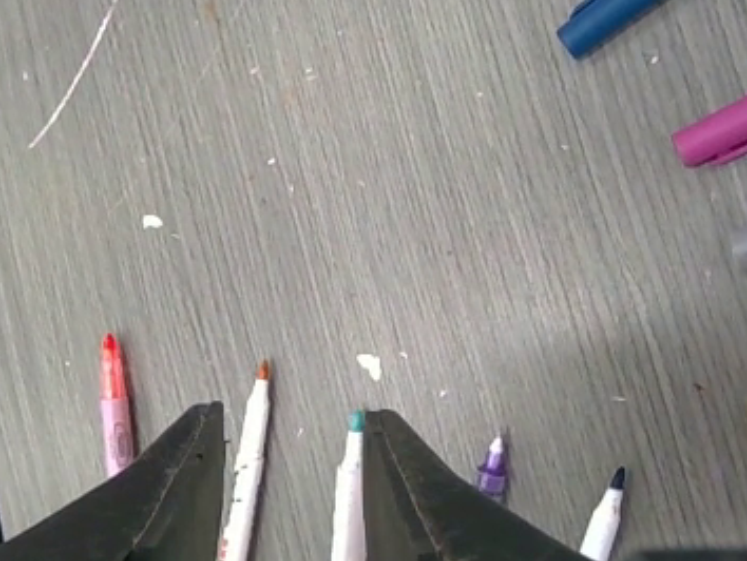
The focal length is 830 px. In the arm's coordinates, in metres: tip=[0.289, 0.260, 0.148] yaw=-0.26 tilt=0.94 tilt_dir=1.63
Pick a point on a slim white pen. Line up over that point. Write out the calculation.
Slim white pen: pixel (602, 528)
Going straight down, the gripper lands at: (460, 380)
Error right in the picture: about 0.046 m
Error up in the picture: about -0.044 m
Picture right, in the arm's axes = (cos(yaw), sin(yaw)) = (cos(-0.26), sin(-0.26)) = (0.966, -0.257)
Picture up, in the arm's axes = (-sin(yaw), cos(yaw)) = (0.257, 0.966)
Move = error right * picture right + error up * picture up = 0.046 * (0.966, -0.257) + (-0.044) * (0.257, 0.966) = (0.033, -0.054) m
New position = tip + move = (0.289, 0.260) + (0.033, -0.054) = (0.322, 0.206) m
Distance to move = sqrt(0.033^2 + (-0.054)^2) = 0.063 m
Lined up to begin with (within 0.02 m)? 0.063 >= 0.02, so no
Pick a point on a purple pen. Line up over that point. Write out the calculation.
Purple pen: pixel (494, 462)
Going straight down, the gripper lands at: (460, 380)
Error right in the picture: about 0.012 m
Error up in the picture: about -0.026 m
Picture right, in the arm's axes = (cos(yaw), sin(yaw)) = (cos(-0.26), sin(-0.26)) = (0.966, -0.257)
Picture up, in the arm's axes = (-sin(yaw), cos(yaw)) = (0.257, 0.966)
Move = error right * picture right + error up * picture up = 0.012 * (0.966, -0.257) + (-0.026) * (0.257, 0.966) = (0.005, -0.028) m
New position = tip + move = (0.289, 0.260) + (0.005, -0.028) = (0.294, 0.232) m
Distance to move = sqrt(0.005^2 + (-0.028)^2) = 0.028 m
Lined up to begin with (within 0.02 m)? 0.028 >= 0.02, so no
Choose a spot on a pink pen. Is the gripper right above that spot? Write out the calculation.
Pink pen: pixel (115, 410)
Going straight down, the gripper lands at: (460, 380)
Error right in the picture: about -0.137 m
Error up in the picture: about -0.016 m
Picture right, in the arm's axes = (cos(yaw), sin(yaw)) = (cos(-0.26), sin(-0.26)) = (0.966, -0.257)
Picture up, in the arm's axes = (-sin(yaw), cos(yaw)) = (0.257, 0.966)
Move = error right * picture right + error up * picture up = -0.137 * (0.966, -0.257) + (-0.016) * (0.257, 0.966) = (-0.136, 0.020) m
New position = tip + move = (0.289, 0.260) + (-0.136, 0.020) = (0.153, 0.280) m
Distance to move = sqrt((-0.136)^2 + 0.020^2) = 0.137 m
Lined up (within 0.02 m)? 0.137 >= 0.02, so no
